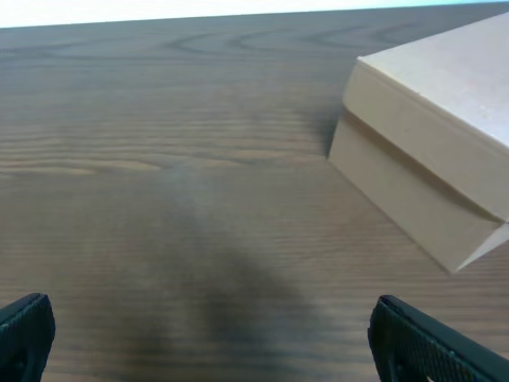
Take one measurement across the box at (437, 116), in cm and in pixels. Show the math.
Physical size ≈ 16.3 cm
Endpoints: (437, 35), (437, 260)
Apparent size = 260 − 35 = 225 px
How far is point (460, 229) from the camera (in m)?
0.216
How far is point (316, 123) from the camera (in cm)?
35.6
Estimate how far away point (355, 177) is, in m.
0.290
